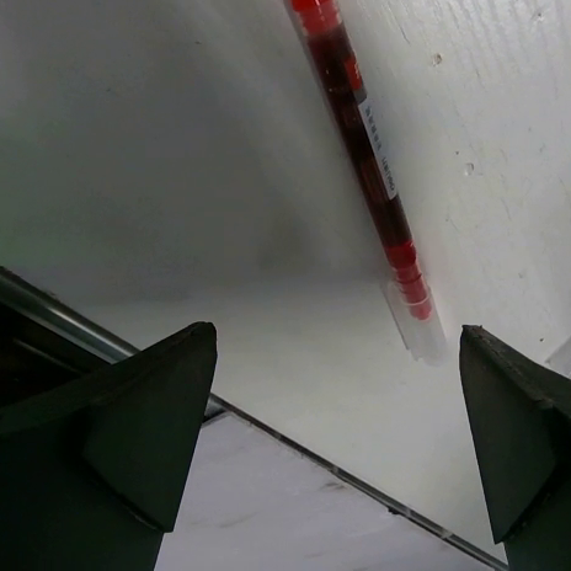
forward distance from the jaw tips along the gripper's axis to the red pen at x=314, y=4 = 0.03m
